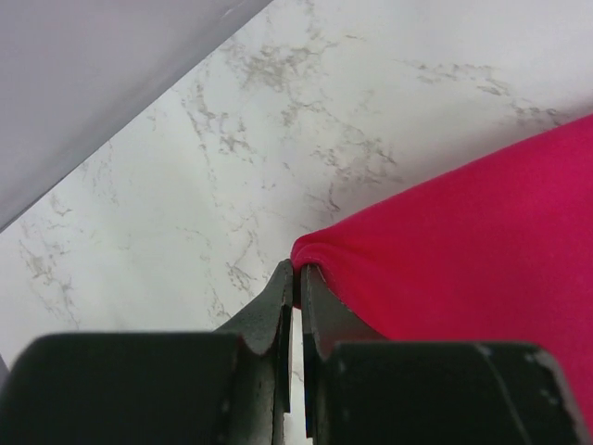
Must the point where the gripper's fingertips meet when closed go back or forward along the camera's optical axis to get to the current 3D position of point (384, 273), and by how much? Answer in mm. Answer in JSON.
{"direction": "forward", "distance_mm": 23}

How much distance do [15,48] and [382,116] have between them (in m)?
0.160

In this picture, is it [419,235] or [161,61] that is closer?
[419,235]

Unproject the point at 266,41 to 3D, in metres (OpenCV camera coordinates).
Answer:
(-0.019, -0.096, 0.190)

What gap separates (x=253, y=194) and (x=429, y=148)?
0.095 metres

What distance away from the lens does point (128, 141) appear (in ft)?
0.749

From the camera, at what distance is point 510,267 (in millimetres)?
158

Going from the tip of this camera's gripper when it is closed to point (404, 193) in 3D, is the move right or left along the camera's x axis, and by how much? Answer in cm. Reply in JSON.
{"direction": "right", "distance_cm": 4.9}

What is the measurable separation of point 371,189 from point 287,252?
0.189 ft

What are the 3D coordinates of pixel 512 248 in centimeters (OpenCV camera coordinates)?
(9.2, 1.1, 15.6)

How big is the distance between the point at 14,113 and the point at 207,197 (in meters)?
0.103

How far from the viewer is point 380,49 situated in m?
0.172

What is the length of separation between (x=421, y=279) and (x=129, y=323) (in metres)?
0.196

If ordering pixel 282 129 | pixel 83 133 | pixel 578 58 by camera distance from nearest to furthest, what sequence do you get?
pixel 578 58 → pixel 282 129 → pixel 83 133

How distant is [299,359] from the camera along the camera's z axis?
0.319ft

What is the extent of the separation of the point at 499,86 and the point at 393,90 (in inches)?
1.81

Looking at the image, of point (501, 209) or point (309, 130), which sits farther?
point (309, 130)

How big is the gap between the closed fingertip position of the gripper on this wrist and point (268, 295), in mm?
45

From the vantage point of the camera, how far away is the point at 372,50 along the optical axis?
0.569 ft

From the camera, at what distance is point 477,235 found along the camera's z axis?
6.29 inches

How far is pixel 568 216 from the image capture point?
0.148 meters

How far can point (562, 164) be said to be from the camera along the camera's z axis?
0.146 m

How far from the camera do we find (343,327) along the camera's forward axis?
8.2 cm

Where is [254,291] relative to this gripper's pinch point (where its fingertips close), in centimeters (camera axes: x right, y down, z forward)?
(-2.6, 2.1, 6.3)

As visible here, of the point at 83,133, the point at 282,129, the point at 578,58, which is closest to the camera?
the point at 578,58

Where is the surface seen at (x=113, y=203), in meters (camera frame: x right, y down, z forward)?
(-0.125, -0.014, 0.239)
